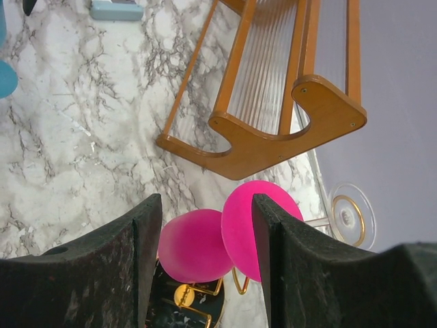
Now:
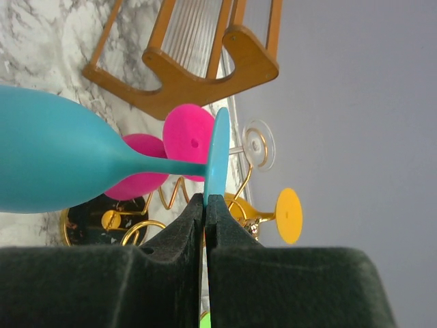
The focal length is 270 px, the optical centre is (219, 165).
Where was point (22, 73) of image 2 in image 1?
[104, 150]
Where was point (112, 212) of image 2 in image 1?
[185, 287]
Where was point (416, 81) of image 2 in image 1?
out of view
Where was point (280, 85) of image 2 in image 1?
[367, 126]
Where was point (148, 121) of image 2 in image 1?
[221, 183]
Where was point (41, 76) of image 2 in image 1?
[120, 151]
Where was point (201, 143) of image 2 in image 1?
hidden
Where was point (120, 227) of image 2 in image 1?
[193, 307]
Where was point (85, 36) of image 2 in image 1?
[158, 108]
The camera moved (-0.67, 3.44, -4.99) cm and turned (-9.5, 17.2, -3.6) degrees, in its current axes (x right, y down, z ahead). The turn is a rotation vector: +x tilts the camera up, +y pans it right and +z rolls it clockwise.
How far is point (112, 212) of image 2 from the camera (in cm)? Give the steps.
Same point in image 1: (185, 287)
Lens distortion: small
Corrected for the turn = (185, 287) rotated by (9.5, -17.2, 3.6) degrees = (95, 239)
Disparity in y = 239 - 212 = 27 px
Pixels from centre = 239 - 165 = 74 px
Depth = (focal length · move down - pixels from centre · move ahead) / disparity = (270 · 3.44 - 74 · (-4.99)) / 27 = (928.8 - (-369.26)) / 27 = 1298.06 / 27 = 48.1 cm
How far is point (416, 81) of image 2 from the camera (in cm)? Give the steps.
Same point in image 1: out of view, so can't triangulate
Depth by eye ≈ 53.8 cm
